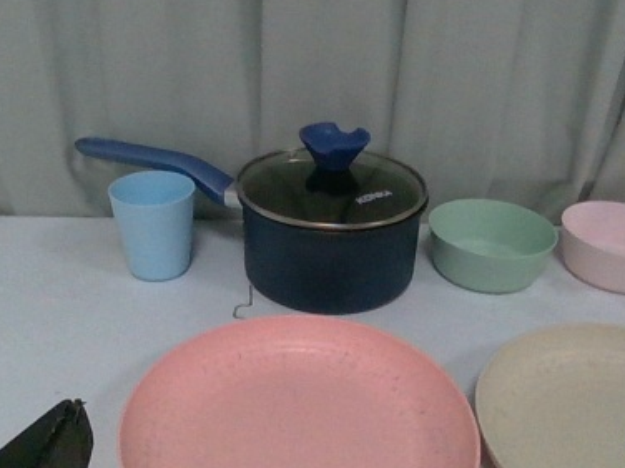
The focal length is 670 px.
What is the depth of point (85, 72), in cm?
61.4
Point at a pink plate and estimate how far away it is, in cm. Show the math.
Location: (298, 448)
Opposite edges: (120, 449), (479, 449)
Apparent size = 479 − 120 = 359 px
True size ≈ 22.2 cm
Distance = focal length × true size ÷ apparent size = 670 × 22.2 ÷ 359 = 41.4 cm
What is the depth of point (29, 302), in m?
0.58
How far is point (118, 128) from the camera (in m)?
0.64
